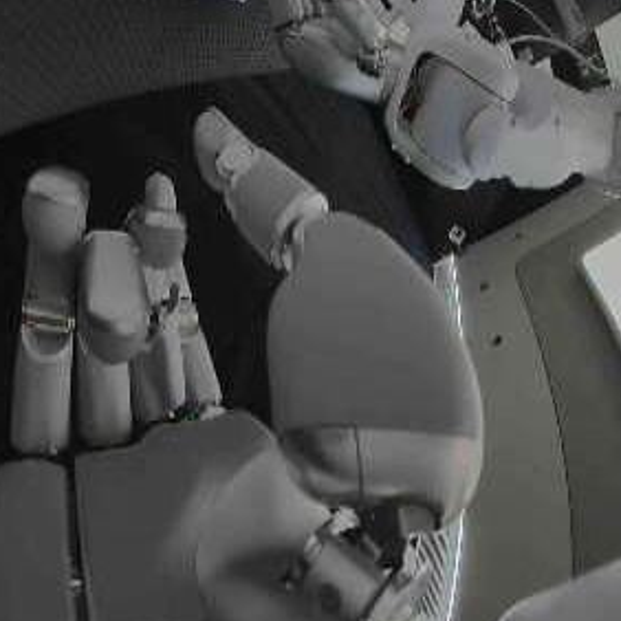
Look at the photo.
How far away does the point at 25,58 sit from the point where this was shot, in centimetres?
10.1 centimetres
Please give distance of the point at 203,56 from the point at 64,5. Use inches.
9.3 inches
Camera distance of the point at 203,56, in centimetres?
30.4 centimetres
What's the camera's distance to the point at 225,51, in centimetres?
33.9 centimetres
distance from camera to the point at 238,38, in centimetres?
33.0 centimetres
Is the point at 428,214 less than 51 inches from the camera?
nope
